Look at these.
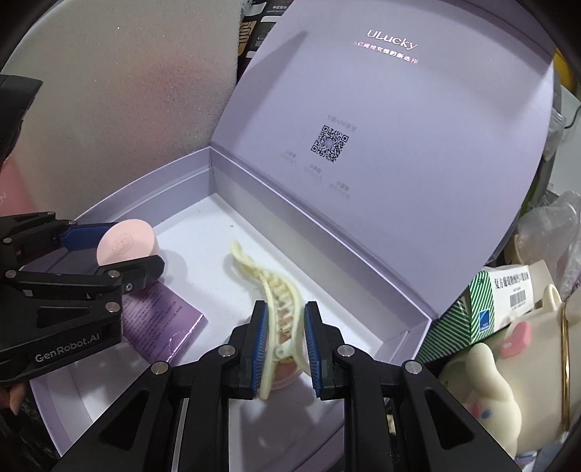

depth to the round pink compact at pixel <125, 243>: 5 inches
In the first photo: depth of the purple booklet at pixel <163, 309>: 5 inches
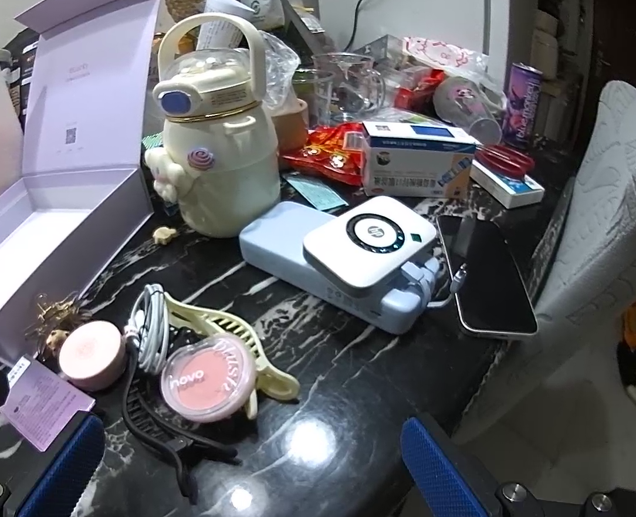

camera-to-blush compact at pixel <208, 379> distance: 7 inches
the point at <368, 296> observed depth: 9 inches
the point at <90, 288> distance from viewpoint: 11 inches
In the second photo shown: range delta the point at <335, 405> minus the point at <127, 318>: -2 inches
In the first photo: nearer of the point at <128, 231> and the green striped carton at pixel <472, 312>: The green striped carton at pixel <472, 312>
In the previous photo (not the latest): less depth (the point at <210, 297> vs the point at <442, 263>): The point at <442, 263>
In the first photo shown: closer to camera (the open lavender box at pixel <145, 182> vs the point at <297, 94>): The point at <297, 94>
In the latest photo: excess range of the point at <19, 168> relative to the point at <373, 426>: 7 inches
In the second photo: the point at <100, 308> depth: 10 inches
